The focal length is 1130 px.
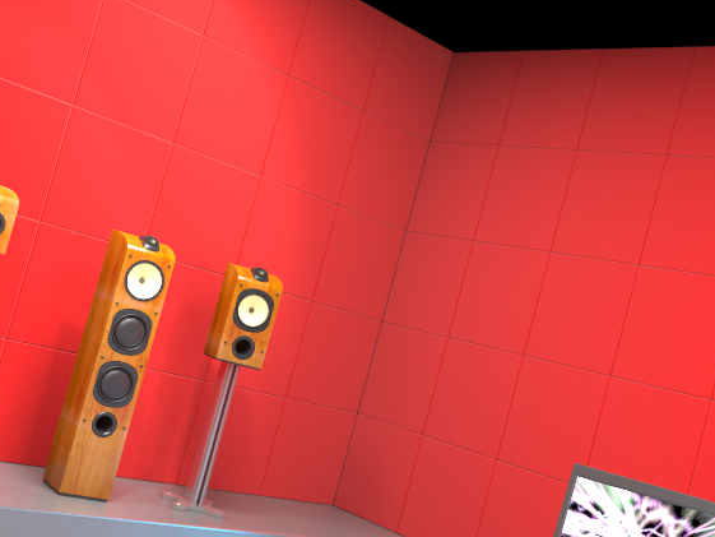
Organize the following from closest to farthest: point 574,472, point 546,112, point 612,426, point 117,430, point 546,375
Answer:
1. point 574,472
2. point 117,430
3. point 612,426
4. point 546,375
5. point 546,112

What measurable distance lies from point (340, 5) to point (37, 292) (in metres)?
2.04

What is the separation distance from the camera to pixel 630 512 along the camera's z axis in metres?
2.29

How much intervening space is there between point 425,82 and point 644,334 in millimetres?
1941

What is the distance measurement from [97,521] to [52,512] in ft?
0.61

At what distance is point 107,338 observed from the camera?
4379mm

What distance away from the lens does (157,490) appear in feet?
16.4

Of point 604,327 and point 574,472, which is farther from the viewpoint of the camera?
point 604,327

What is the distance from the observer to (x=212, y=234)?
5236mm

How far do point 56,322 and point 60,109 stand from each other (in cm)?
89

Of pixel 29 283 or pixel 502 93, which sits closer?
pixel 29 283

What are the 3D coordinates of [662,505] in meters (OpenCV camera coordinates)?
(0.62, 0.48, 2.28)

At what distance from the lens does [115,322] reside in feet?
14.4

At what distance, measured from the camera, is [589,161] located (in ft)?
17.2

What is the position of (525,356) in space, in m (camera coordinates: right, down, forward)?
(0.78, 0.41, 5.23)

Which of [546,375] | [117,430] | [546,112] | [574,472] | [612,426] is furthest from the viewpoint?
[546,112]

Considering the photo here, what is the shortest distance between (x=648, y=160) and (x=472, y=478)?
66.0 inches

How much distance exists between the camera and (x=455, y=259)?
5.71 metres

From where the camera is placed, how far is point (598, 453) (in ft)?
15.8

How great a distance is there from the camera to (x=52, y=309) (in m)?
4.77

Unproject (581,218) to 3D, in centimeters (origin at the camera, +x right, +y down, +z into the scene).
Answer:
(103, -23, 519)

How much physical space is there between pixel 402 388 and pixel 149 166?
174 centimetres
